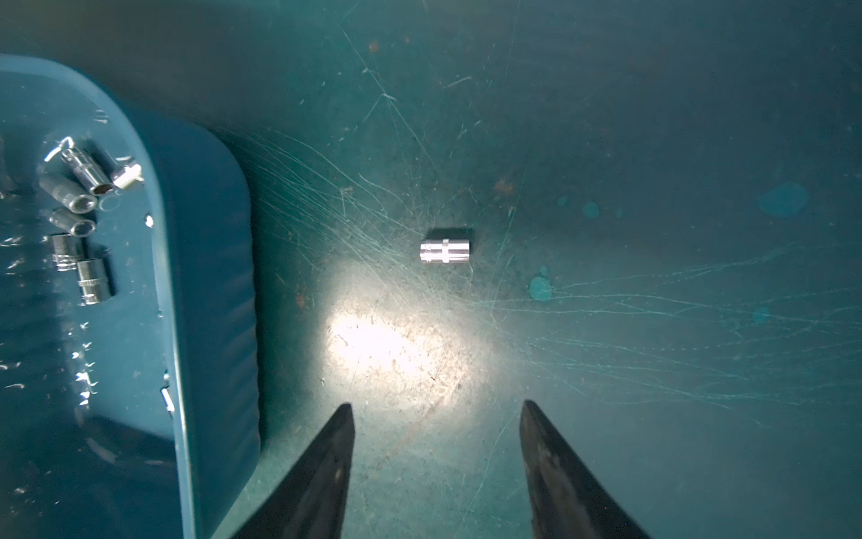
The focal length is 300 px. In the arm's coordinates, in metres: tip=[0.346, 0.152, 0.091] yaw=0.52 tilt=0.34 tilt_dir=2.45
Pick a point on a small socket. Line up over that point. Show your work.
Small socket: at (94, 283)
Spot straight below the gripper: (448, 332)
Error right in the picture ≈ -0.224 m
Error up in the picture ≈ 0.022 m
Picture right, in the arm's axes = (cos(yaw), sin(yaw)) = (cos(0.52), sin(0.52)) = (0.868, 0.497)
Picture up, in the arm's axes = (-sin(yaw), cos(yaw)) = (-0.497, 0.868)
Move = error right × picture right + error up × picture up = -0.224 × (0.868, 0.497) + 0.022 × (-0.497, 0.868) = (-0.205, -0.092) m
Target = tip + move = (0.346, 0.152) + (-0.205, -0.092) = (0.141, 0.060) m
Length of the move = √((-0.205)² + (-0.092)²) = 0.225 m
Lined up already (within 0.02 m)? 0.225 ≥ 0.02, so no
